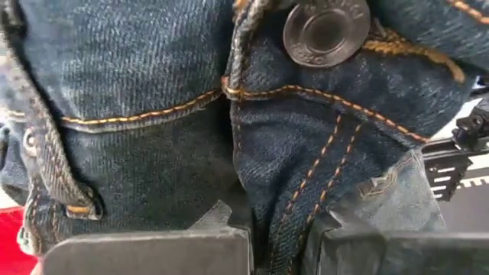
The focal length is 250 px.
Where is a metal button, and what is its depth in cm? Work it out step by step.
Pixel: (326, 27)
Endpoints: (283, 33), (367, 33)
Span in the image = 367 − 283 = 84 px
True span ≈ 2.3 cm
Depth = focal length × true span ÷ span in the image = 250 × 2.3 ÷ 84 = 6.8 cm
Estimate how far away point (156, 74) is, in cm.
7.4
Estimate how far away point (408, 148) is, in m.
0.07
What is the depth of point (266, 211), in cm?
7.7
